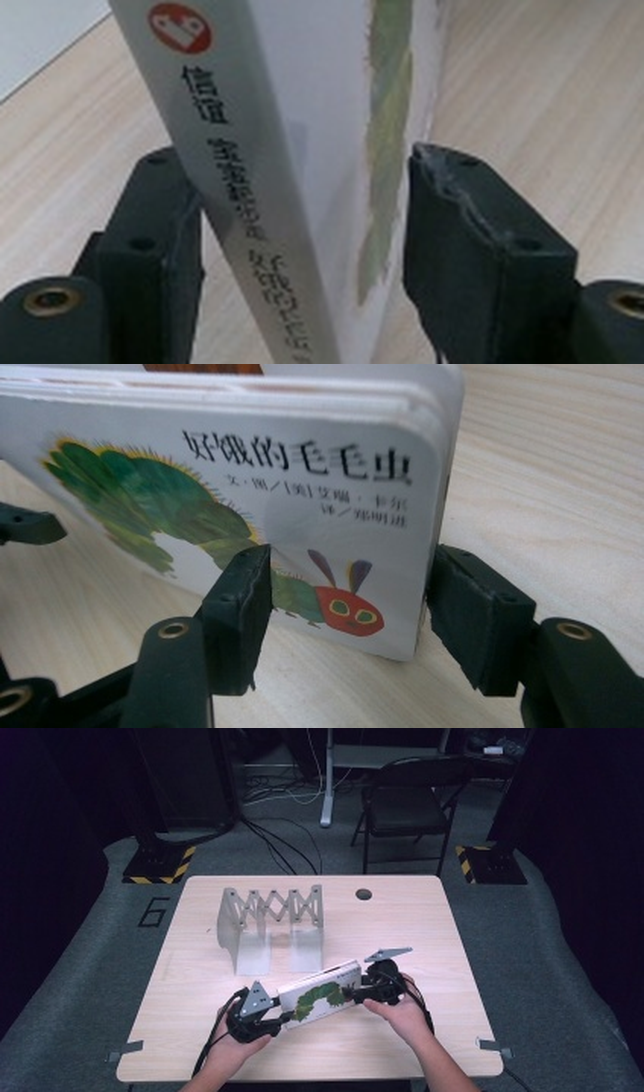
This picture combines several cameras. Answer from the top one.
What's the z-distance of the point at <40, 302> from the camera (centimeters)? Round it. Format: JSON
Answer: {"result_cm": 7}
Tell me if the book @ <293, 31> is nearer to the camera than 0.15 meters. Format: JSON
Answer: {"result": true}
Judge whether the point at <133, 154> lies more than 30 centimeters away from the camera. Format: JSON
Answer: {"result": false}
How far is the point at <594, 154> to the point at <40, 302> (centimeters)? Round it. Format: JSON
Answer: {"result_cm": 18}
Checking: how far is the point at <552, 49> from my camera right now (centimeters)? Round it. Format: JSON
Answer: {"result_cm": 23}
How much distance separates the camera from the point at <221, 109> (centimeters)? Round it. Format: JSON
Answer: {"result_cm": 7}
